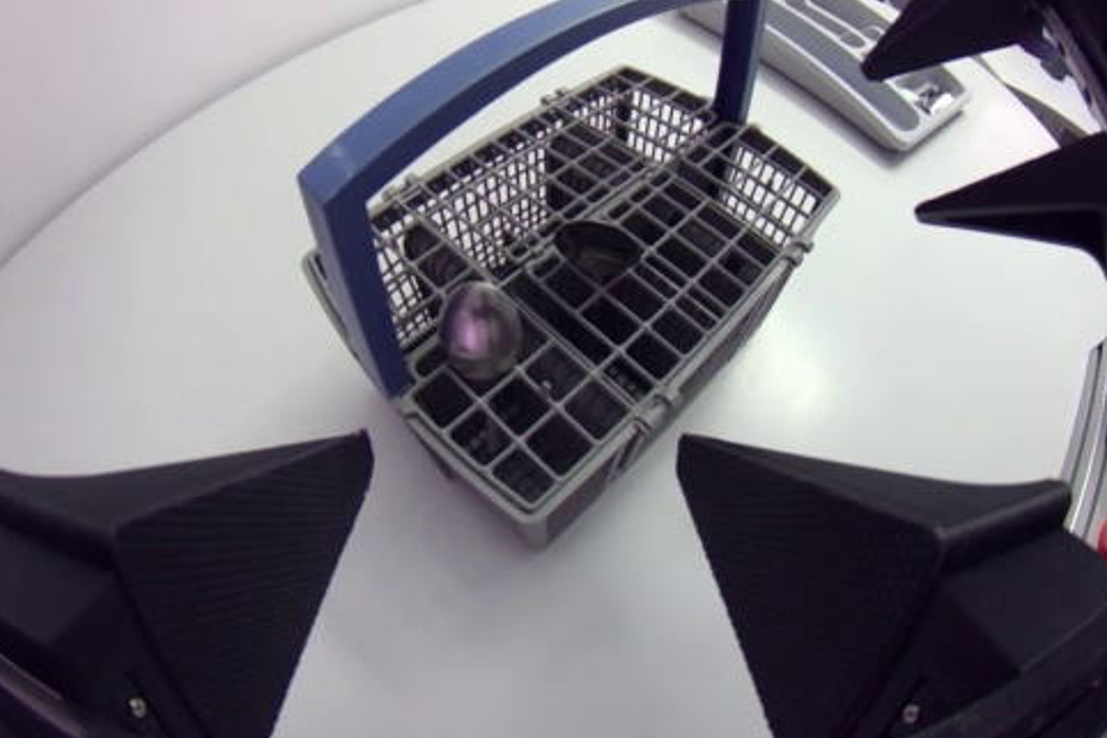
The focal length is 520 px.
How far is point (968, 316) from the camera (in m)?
0.313
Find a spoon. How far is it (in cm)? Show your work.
Pixel: (485, 327)
Edges: (482, 281), (482, 380)
Span in pixels = 380 − 281 = 99 px
Real span ≈ 3.3 cm
Distance from the camera = focal length × real span ÷ span in pixels = 520 × 3.3 ÷ 99 = 17.3 cm
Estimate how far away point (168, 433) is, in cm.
29.7
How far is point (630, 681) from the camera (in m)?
0.215
